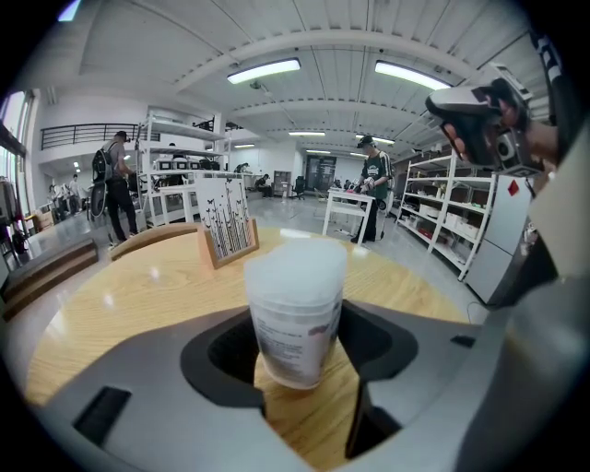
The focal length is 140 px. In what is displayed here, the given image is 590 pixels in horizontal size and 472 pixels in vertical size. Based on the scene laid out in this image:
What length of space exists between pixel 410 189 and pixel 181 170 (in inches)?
227.19

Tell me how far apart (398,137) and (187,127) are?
586.1cm

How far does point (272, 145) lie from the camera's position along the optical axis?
5116mm

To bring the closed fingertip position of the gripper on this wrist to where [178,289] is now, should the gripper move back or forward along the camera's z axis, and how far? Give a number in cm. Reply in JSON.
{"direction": "forward", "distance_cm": 3.5}

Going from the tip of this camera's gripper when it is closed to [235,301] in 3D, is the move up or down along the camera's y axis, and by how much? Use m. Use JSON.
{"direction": "down", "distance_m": 0.027}

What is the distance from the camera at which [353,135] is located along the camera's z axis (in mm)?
4295

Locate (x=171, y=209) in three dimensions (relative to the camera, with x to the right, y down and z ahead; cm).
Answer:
(-272.7, -56.0, 235.3)

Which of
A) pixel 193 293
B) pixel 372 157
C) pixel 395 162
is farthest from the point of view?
pixel 395 162

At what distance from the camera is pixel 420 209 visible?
8.668 ft

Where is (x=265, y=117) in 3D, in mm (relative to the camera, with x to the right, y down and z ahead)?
(-1039, -3730, 3546)

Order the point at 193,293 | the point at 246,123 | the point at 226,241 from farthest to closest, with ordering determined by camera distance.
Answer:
1. the point at 246,123
2. the point at 226,241
3. the point at 193,293

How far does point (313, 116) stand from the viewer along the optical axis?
3.412 meters

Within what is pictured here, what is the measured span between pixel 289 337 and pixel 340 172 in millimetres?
5850

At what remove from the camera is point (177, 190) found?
1430mm

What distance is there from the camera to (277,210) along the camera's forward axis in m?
3.892

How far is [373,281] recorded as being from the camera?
21.2 centimetres

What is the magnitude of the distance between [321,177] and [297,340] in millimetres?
5763

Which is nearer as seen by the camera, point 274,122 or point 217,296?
point 217,296

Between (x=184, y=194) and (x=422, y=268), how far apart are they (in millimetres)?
3409

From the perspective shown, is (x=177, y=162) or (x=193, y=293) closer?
(x=193, y=293)

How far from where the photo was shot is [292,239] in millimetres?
339

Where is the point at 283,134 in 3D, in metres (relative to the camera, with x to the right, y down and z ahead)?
(-0.581, -4.061, 4.818)

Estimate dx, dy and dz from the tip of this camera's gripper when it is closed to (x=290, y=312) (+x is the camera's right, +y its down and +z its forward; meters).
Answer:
(-0.011, -0.019, -0.053)

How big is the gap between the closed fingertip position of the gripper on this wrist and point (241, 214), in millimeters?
196

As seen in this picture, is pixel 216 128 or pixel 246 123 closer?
pixel 216 128

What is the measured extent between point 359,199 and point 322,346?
1.870 meters

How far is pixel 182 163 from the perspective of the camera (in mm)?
2027
